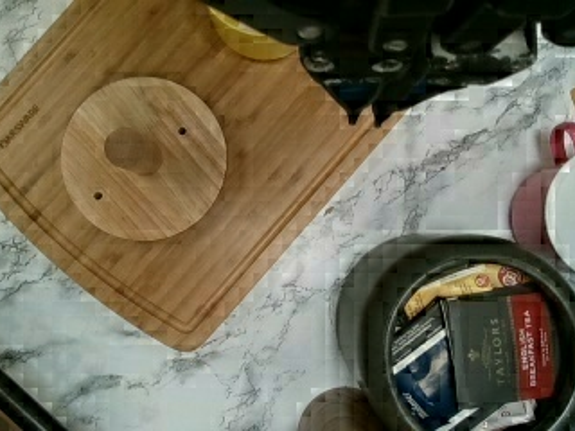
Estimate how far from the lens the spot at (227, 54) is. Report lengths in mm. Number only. 504
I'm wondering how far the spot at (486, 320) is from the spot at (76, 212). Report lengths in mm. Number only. 353
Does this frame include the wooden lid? Yep
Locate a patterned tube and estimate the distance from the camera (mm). Not in view
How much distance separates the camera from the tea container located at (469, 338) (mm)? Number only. 396
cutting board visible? Yep
